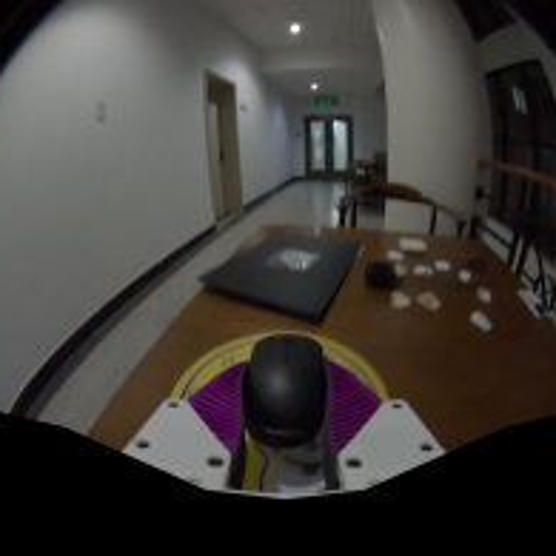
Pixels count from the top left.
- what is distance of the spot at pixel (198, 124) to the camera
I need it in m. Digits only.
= 2.237
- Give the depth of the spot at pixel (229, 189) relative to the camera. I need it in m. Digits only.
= 3.571
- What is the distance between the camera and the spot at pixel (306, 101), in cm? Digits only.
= 550.2
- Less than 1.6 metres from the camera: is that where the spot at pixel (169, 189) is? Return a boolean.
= false
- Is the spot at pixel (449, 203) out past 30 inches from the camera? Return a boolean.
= true
